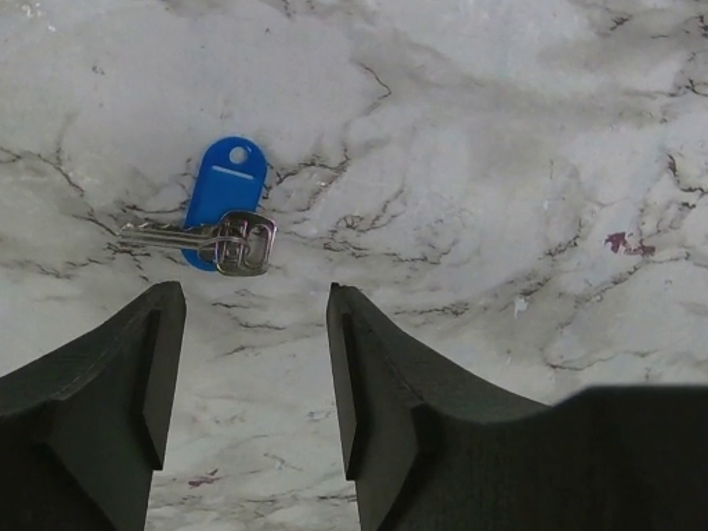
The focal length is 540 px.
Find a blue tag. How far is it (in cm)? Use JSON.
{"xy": [234, 166], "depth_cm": 18.1}
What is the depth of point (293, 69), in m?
0.174
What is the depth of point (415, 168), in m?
0.193
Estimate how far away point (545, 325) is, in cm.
22.9
